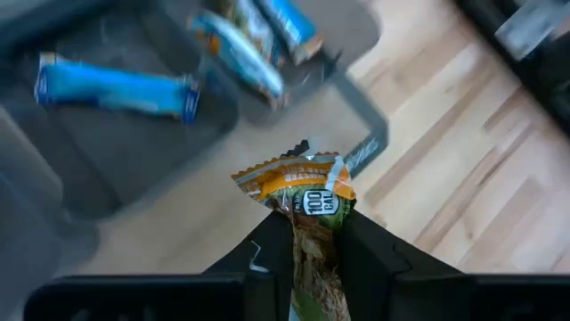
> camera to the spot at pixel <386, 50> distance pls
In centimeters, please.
34.9 cm
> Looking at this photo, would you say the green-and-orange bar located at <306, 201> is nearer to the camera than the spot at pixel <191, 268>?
yes
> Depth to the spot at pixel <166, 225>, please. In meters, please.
0.266 m
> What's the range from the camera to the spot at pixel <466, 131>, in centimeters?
35.2 cm
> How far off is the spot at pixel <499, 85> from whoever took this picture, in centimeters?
37.6 cm
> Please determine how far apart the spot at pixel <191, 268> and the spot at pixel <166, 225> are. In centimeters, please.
4.6 cm
